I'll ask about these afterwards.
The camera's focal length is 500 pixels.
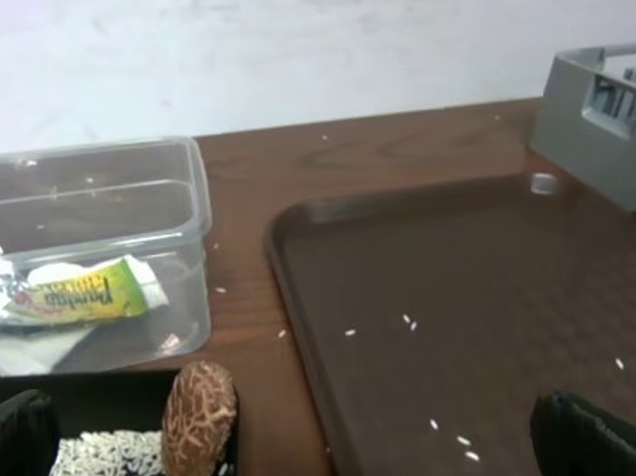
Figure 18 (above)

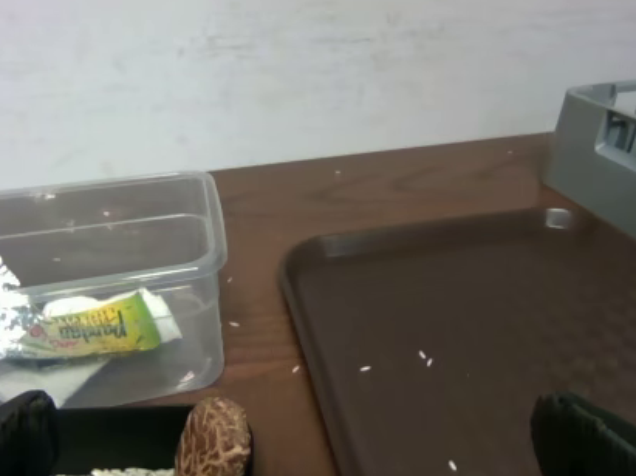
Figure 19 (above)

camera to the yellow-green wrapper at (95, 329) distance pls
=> Maybe 26.1 cm.
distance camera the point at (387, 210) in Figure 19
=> About 51.5 cm from the camera.
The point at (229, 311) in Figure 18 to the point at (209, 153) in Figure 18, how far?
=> ~26.1 cm
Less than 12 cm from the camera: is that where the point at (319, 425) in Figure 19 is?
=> nope
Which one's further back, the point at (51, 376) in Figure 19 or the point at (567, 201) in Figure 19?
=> The point at (567, 201) in Figure 19.
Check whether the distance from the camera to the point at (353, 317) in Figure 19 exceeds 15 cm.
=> yep
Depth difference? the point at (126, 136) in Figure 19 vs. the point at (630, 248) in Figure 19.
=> 11.7 cm farther.
